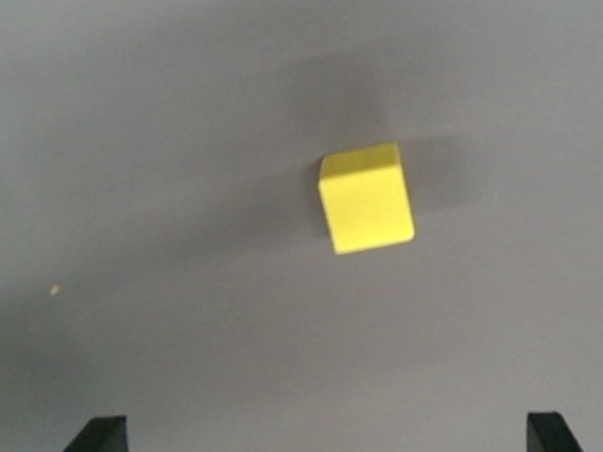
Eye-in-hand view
Query: Please report the distance between the fingertips and the yellow block @ x=367, y=199. I need it in mm.
Result: 247
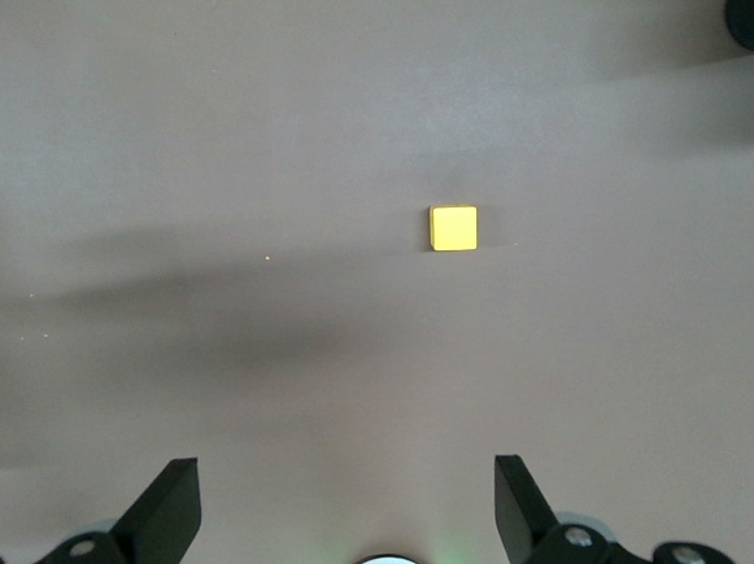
Query: Please report the distance between the fingertips and the block @ x=453, y=227. I need it in mm.
Result: 443
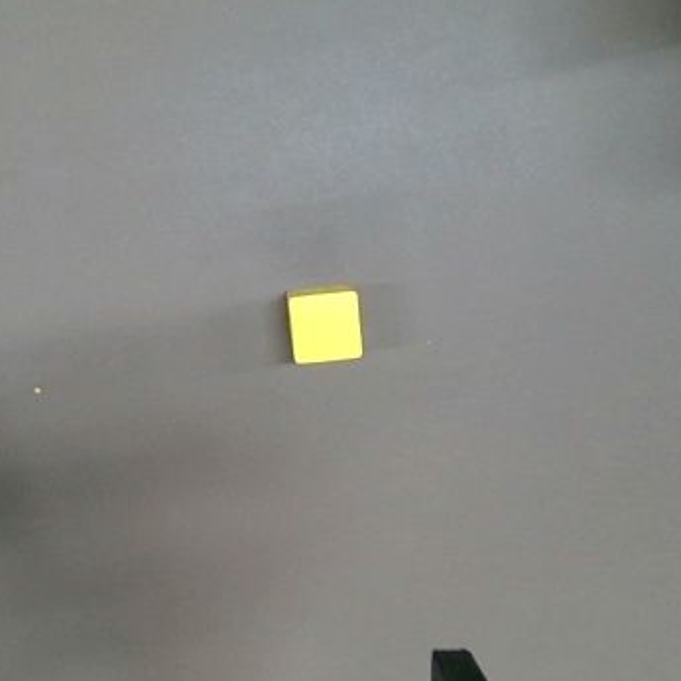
Query: Please report the distance between the fingertips and the block @ x=323, y=327. I need it in mm.
Result: 405
